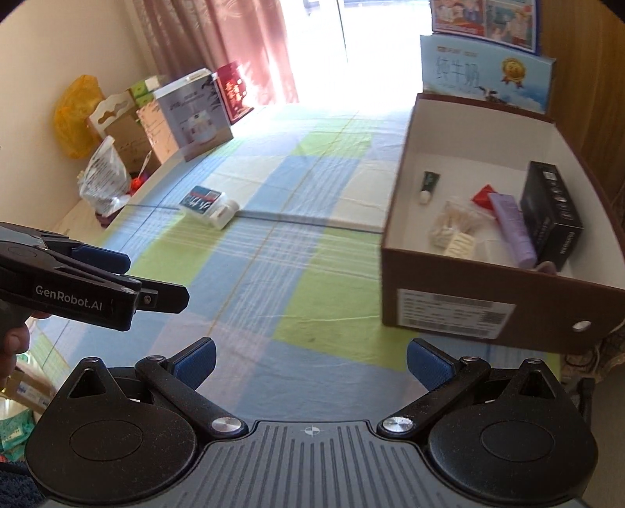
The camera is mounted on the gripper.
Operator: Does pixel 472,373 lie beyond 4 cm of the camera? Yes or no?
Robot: Yes.
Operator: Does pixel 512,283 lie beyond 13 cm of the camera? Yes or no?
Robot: Yes.
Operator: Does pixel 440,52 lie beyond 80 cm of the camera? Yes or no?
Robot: No.
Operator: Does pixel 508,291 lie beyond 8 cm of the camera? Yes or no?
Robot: Yes.
